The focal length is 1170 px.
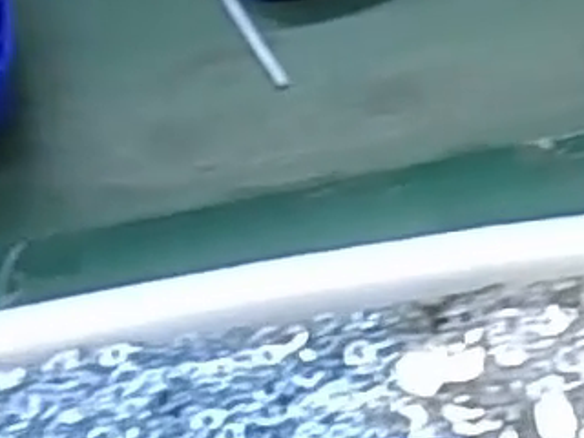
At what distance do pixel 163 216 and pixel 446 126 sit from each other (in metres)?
0.147

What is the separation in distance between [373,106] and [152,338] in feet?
0.623

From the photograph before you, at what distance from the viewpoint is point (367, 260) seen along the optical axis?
1.653ft

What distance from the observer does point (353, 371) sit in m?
0.465

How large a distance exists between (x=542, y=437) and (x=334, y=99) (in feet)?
0.752

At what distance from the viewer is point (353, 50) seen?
629 millimetres

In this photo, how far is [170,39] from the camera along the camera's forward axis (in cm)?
64.9

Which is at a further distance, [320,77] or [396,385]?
[320,77]

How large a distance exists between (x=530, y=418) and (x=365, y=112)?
0.672 feet

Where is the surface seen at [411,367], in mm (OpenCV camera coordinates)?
(48, 59, 464)

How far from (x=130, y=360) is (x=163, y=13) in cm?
26.3

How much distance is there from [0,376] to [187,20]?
0.265 m

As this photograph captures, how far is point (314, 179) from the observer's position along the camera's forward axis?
0.571 metres

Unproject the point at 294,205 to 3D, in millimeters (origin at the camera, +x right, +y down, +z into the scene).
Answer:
(2, -7, 563)

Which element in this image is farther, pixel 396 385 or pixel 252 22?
pixel 252 22

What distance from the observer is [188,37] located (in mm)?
648

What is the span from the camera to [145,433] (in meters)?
0.444

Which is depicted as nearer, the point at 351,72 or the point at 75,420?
the point at 75,420

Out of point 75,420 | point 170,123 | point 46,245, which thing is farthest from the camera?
point 170,123

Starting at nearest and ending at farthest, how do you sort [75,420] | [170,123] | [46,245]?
[75,420]
[46,245]
[170,123]

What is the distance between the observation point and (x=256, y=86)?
2.032ft

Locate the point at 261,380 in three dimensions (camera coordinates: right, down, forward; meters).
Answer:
(-0.011, 0.062, 0.457)

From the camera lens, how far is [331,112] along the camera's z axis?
23.62 inches
